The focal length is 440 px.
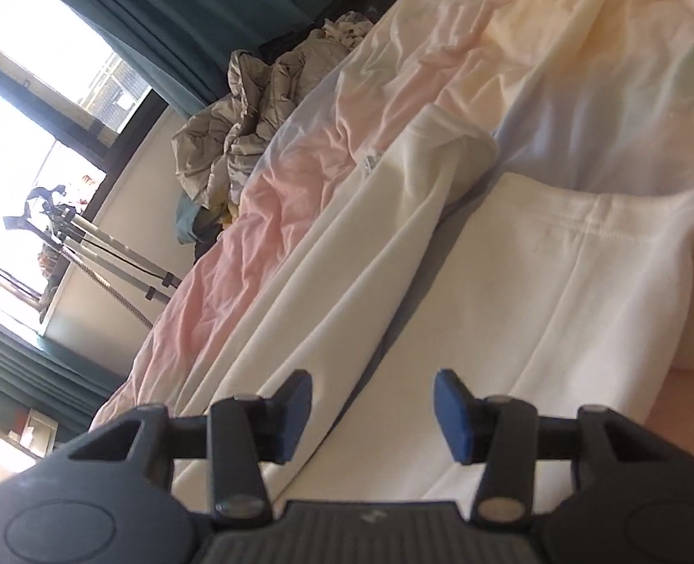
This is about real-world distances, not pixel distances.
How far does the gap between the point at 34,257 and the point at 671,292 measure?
227.5cm

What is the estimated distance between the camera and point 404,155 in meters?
0.298

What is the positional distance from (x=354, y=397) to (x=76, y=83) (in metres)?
1.863

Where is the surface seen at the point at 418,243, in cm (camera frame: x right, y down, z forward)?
(4.8, -2.6, 29.6)

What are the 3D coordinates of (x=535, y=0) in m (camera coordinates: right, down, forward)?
(0.191, -0.292, 0.359)

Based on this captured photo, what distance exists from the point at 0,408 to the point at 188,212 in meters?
1.451

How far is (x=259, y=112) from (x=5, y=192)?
1.365 meters

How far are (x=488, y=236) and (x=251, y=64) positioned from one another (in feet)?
3.644

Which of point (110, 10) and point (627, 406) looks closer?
point (627, 406)

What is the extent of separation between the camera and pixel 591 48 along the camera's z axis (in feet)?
0.923

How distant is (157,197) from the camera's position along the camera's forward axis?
1.648m

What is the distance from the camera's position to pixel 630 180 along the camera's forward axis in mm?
215

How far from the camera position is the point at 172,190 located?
5.408 feet

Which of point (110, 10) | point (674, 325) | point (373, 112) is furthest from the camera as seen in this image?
point (110, 10)

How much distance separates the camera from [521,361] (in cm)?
21.2

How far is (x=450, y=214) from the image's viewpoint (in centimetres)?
32.4

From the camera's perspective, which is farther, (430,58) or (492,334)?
(430,58)

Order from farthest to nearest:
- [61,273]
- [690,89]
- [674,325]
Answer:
1. [61,273]
2. [690,89]
3. [674,325]

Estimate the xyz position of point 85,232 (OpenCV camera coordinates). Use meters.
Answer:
(-0.872, -0.159, 1.284)

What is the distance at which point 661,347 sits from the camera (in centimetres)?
12.5

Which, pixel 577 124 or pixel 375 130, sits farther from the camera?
pixel 375 130

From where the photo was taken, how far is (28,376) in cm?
162.8

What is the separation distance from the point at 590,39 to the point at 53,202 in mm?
1427
